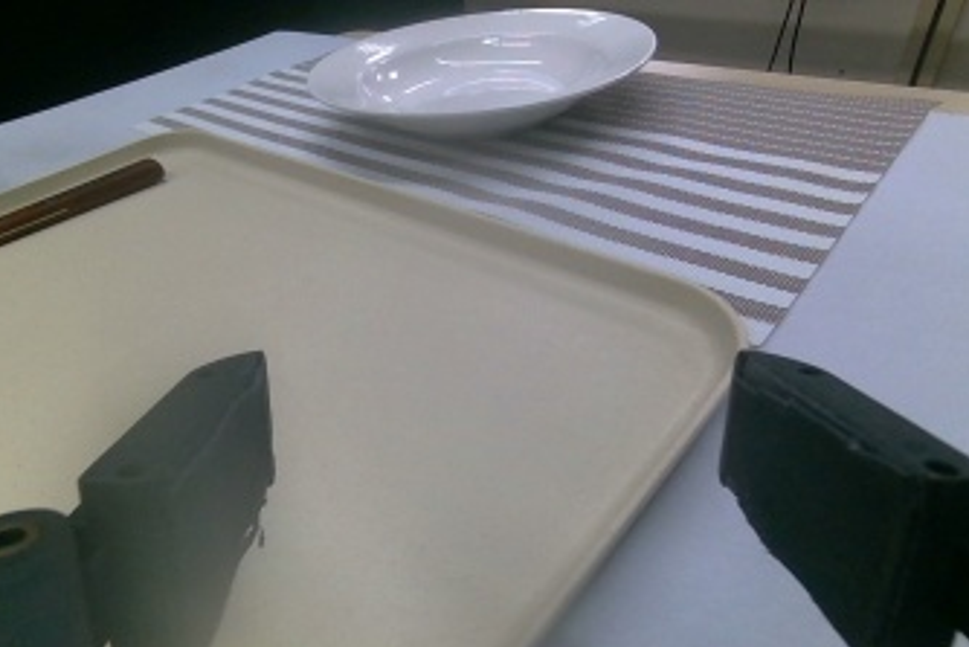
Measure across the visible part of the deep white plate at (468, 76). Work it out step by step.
Physical span ≈ 18.7 cm
Edge pixels: (318, 95), (650, 54)
Apparent span = sqrt((650 - 318)^2 + (95 - 54)^2) = 335 px
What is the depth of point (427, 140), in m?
0.37
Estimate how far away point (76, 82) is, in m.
0.80
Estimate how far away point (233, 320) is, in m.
0.25
